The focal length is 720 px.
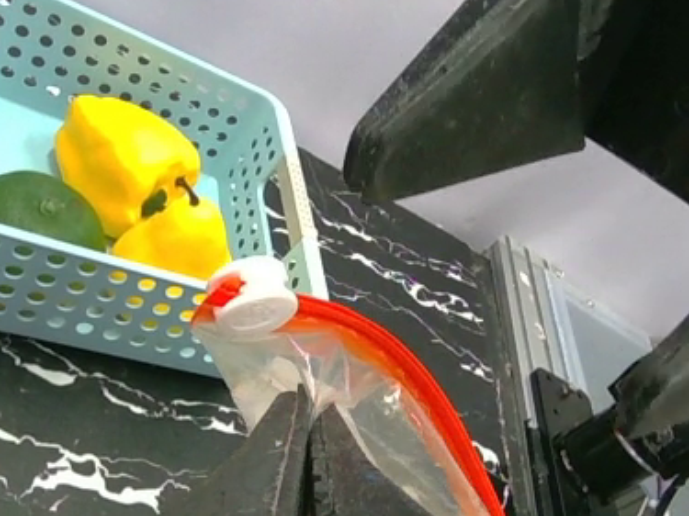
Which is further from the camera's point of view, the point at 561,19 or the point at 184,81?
the point at 184,81

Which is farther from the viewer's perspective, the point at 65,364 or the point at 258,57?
the point at 258,57

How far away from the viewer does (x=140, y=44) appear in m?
0.479

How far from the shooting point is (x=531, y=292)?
29.96 inches

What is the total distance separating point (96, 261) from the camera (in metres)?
0.324

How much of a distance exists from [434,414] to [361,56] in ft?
1.834

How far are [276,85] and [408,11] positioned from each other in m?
0.138

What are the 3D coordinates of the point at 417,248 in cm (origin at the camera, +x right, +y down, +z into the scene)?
(6.9, -0.8, 68.4)

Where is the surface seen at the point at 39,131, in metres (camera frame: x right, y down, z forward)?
(-0.203, -0.084, 0.479)

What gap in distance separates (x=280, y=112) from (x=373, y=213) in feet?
0.616

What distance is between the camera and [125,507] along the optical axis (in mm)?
341

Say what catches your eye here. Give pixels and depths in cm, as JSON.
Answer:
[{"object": "white slider", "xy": [256, 294], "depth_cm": 13.3}, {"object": "red zip strip", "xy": [432, 392], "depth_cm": 16.6}, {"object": "light blue basket", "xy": [17, 276], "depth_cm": 32.8}, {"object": "green round fruit", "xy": [35, 208], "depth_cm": 35.5}, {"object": "yellow pepper", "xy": [127, 157], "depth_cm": 42.0}]

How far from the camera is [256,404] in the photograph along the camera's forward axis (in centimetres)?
14.7

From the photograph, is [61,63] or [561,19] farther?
[61,63]

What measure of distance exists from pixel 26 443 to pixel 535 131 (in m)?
0.286

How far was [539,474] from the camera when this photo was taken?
555 mm

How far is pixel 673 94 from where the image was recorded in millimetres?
164

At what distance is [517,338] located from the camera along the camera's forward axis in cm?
68.0
